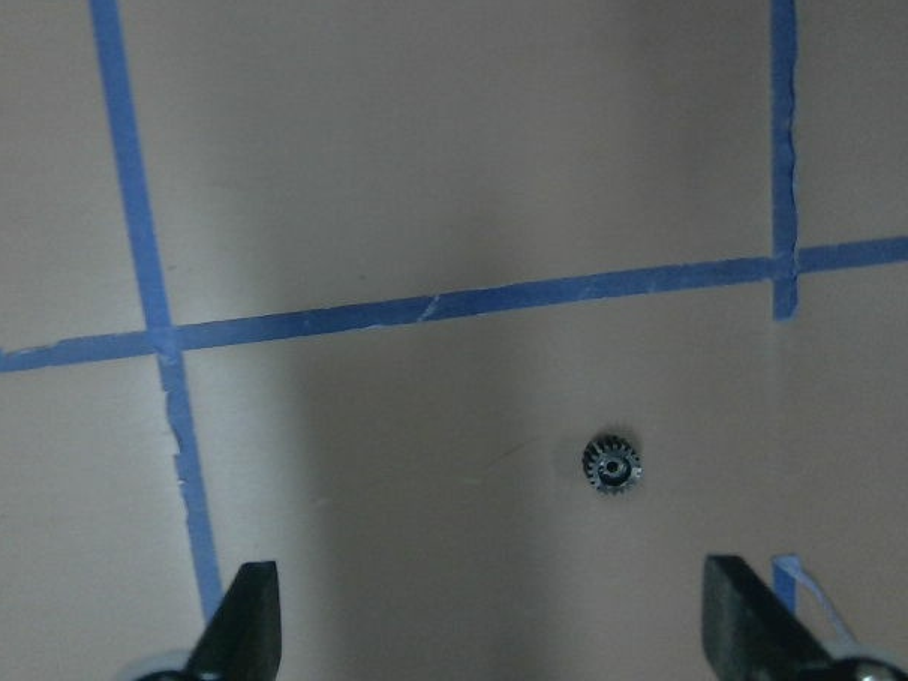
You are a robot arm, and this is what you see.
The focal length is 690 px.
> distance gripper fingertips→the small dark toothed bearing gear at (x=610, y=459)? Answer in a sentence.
From the fingertips, the distance to the small dark toothed bearing gear at (x=610, y=459) comes to 5.2 inches.
